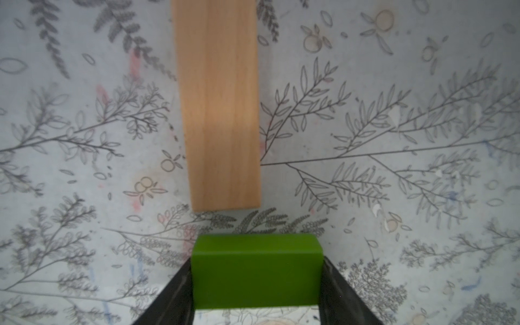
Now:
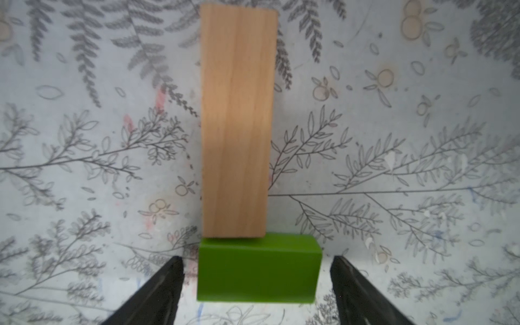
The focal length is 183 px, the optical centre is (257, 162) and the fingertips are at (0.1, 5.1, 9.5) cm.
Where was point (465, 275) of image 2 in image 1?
[483, 239]
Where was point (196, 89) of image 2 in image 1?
[172, 50]
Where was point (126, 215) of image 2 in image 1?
[111, 197]
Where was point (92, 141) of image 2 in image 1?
[65, 117]
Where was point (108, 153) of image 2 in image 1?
[83, 129]
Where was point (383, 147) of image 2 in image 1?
[387, 101]
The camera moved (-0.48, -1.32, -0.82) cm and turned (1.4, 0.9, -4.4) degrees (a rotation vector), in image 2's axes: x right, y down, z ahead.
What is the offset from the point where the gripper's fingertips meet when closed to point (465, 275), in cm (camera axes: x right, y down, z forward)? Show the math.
Match in image 1: (483, 239)
Lens distortion: small, but non-square pixels can throw off triangulation
Depth by eye ≈ 12.1 cm
Right of the camera ≈ 13.8 cm
Down from the camera ≈ 7.1 cm
Offset = (right, down, depth) - fingertips = (13.8, 7.1, 12.1) - (0.1, 5.1, 9.5) = (13.7, 2.0, 2.6) cm
Would closing now pinch that exact spot? no
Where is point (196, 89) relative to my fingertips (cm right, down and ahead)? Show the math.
Match in image 1: (172, 50)
Lens distortion: small
Corrected for the turn = (172, 50) rotated by (-1.4, -0.9, 4.4) degrees = (178, 49)
Disparity in y = 49 - 89 = -40 px
Pixels from centre = 49 - 162 = -113 px
Depth = (focal length · move down - pixels from centre · move ahead) / disparity = (183 · (-1.32) - (-113) · (-0.82)) / (-40) = (-241.56 - 92.66) / (-40) = -334.22 / (-40) = 8.4 cm
Right of the camera ≈ -2.8 cm
Down from the camera ≈ -3.1 cm
Offset = (right, down, depth) - fingertips = (-2.8, -3.1, 8.4) - (0.1, 5.1, 9.5) = (-2.9, -8.2, -1.1) cm
Would closing now pinch that exact spot? no
